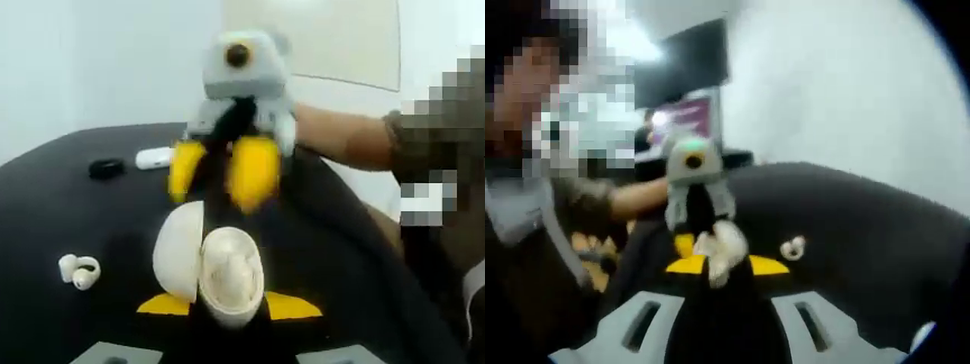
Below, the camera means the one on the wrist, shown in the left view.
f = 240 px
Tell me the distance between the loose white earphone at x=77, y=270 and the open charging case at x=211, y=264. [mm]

Just about 98mm.

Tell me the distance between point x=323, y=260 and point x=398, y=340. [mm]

Just about 79mm.

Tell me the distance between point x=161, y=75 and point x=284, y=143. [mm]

Just about 574mm.

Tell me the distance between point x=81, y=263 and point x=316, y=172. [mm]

Just about 288mm.

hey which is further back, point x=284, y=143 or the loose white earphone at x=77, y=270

Farther: point x=284, y=143

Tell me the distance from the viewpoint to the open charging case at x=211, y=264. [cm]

Looks like 8.9cm.

